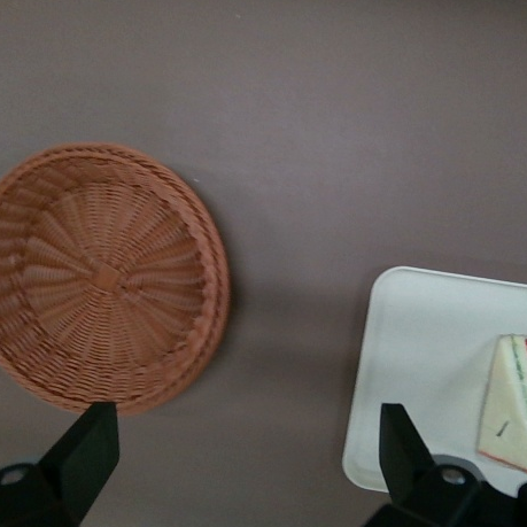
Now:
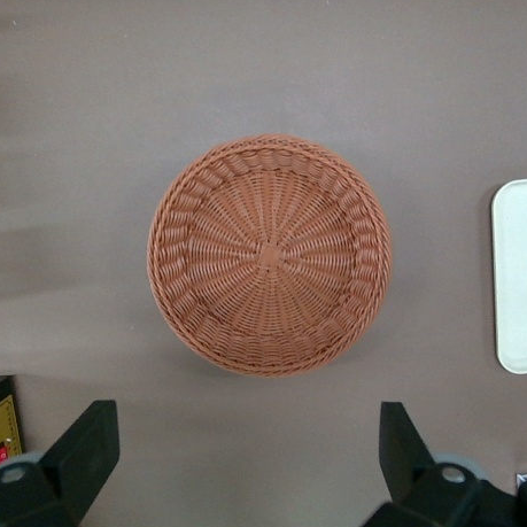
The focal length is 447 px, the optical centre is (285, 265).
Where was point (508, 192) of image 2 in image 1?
[395, 277]
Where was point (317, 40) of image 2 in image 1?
[216, 54]
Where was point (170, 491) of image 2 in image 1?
out of view
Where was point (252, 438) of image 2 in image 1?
hidden
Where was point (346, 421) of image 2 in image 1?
[160, 481]
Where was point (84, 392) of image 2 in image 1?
out of view
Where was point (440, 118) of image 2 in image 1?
[336, 174]
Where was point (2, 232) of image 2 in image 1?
out of view
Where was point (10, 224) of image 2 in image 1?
out of view
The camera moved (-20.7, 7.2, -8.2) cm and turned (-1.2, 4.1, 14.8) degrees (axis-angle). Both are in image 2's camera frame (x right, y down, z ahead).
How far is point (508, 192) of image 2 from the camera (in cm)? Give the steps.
Same point in image 1: (395, 277)
Lens distortion: small
Corrected for the turn = (395, 277) rotated by (1.2, -4.1, -14.8) degrees = (360, 244)
Parallax in x = 360 - 508 = -148 px
Pixels from centre = 360 - 285 = 75 px
Depth = (focal length * move right - pixels from centre * move ahead) / parallax = (447 * (-20.7) - 75 * (-8.2)) / (-148) = (-9252.9 - (-615)) / (-148) = -8637.9 / (-148) = 58.4 cm
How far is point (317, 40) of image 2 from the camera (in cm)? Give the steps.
Same point in image 1: (216, 54)
Lens distortion: small
Corrected for the turn = (216, 54) rotated by (1.2, -4.1, -14.8) degrees = (128, 68)
Parallax in x = 128 - 317 = -189 px
Pixels from centre = 128 - 285 = -157 px
Depth = (focal length * move right - pixels from centre * move ahead) / parallax = (447 * (-20.7) - (-157) * (-8.2)) / (-189) = (-9252.9 - 1287.4) / (-189) = -10540.3 / (-189) = 55.8 cm
